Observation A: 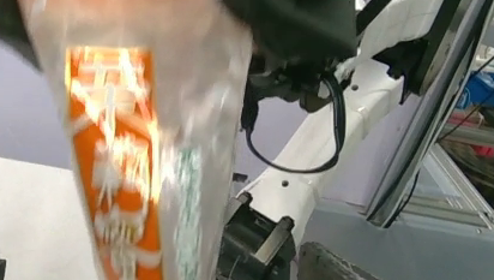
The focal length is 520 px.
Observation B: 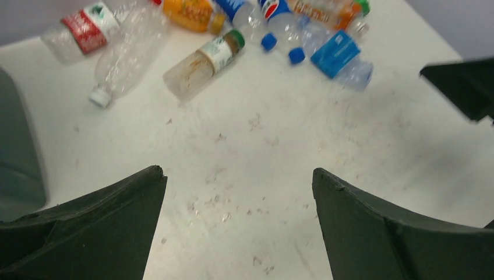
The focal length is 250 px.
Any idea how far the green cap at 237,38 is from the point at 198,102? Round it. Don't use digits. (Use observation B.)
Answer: Fourteen centimetres.
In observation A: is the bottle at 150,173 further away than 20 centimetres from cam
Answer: Nope.
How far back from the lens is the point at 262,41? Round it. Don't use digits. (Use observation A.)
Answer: Fourteen centimetres.
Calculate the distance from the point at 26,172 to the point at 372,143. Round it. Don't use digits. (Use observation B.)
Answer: Fifty-five centimetres.
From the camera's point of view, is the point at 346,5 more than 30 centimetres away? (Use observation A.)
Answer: Nope.
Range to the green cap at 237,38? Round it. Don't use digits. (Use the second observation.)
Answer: Forty-seven centimetres.
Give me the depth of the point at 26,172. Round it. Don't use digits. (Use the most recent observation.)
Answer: Thirty-four centimetres.
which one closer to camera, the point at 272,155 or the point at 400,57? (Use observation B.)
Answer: The point at 272,155.
